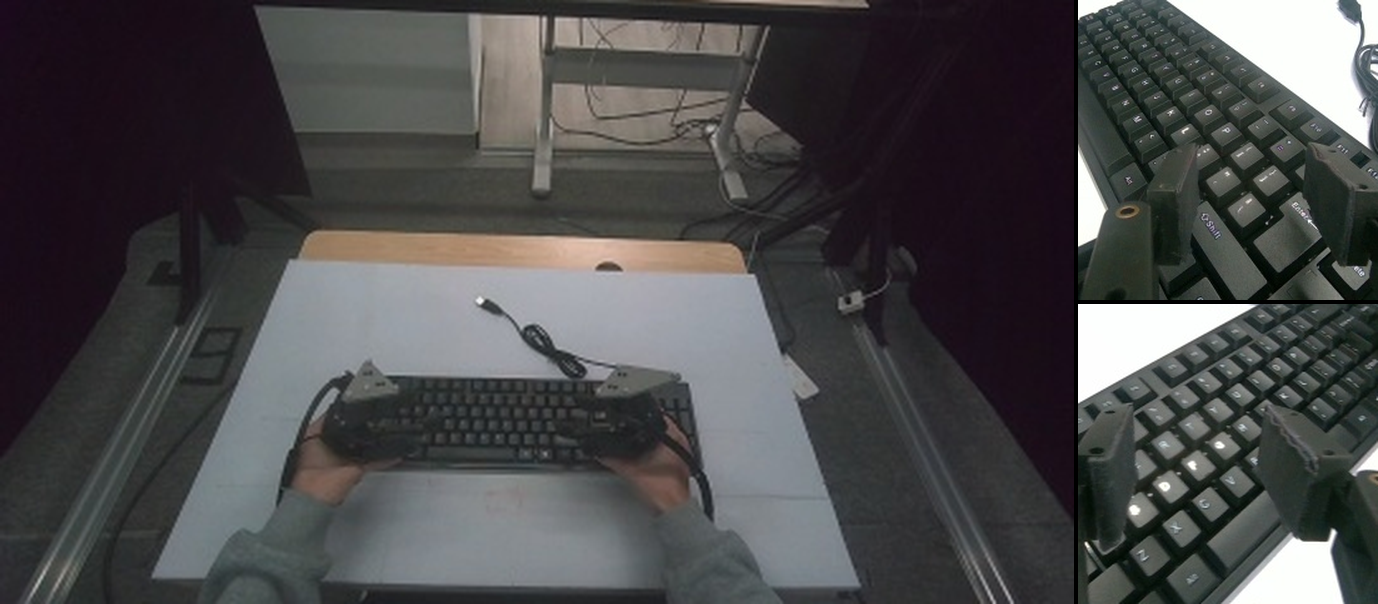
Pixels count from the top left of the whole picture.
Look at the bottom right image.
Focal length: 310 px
> What's the depth of the letter keys at [1305, 383] in this frame? No need to be exact. Answer in a sentence.
The letter keys at [1305, 383] have a depth from the camera of 20 centimetres.
> Estimate the camera's range to point [1252, 536]. No need to be exact. Answer in a sentence.
The camera depth at point [1252, 536] is 15 centimetres.
> Depth to point [1135, 416], please. No need to be exact. Answer in a sentence.
The camera depth at point [1135, 416] is 17 centimetres.
> I'd like to know the distance between point [1252, 536] and point [1306, 566]. No need to be exact. Answer in a sentence.
The estimated distance from point [1306, 566] to point [1252, 536] is 4 centimetres.
> Tell me the distance from the viewpoint to point [1353, 433]. No need to be exact. Answer in a sentence.
In this image, the depth of point [1353, 433] is roughly 20 centimetres.
> Taking 50 centimetres as the threshold, is point [1203, 320] beyond it from the camera? Yes or no?
No
